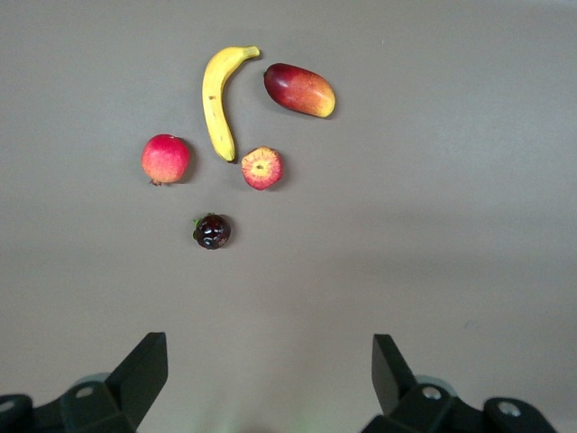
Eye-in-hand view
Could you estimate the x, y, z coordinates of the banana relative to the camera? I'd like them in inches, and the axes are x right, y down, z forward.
(-4.7, -7.7, 22.4)
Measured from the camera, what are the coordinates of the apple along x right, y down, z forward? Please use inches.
(-1.8, -3.2, 21.8)
